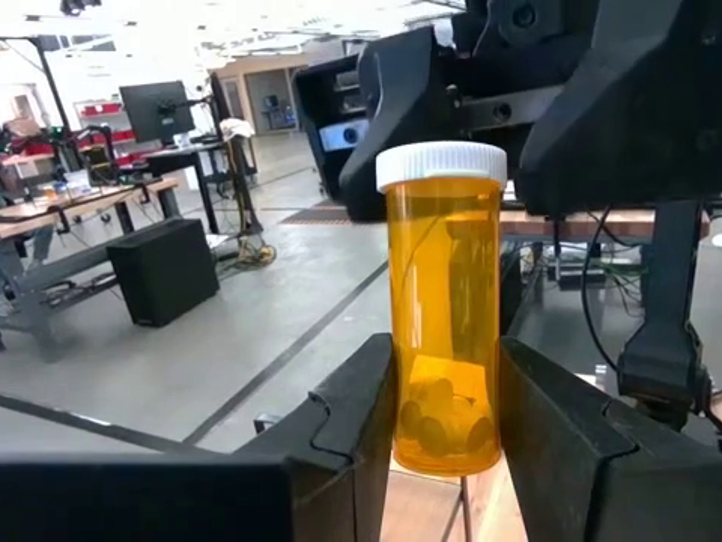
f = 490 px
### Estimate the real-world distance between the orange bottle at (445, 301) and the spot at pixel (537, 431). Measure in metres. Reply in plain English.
Roughly 0.03 m in a straight line.

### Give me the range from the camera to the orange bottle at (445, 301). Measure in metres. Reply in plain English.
That's 0.09 m.

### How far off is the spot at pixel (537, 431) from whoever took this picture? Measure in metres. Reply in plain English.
Somewhere near 0.08 m.

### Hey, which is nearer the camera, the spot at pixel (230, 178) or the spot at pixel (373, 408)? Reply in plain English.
the spot at pixel (373, 408)

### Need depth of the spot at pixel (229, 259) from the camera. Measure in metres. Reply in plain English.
Approximately 4.16 m.

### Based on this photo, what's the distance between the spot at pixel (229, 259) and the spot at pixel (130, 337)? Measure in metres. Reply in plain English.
1.18 m or so.

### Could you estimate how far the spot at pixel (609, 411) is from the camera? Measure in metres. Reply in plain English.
The depth is 0.07 m.

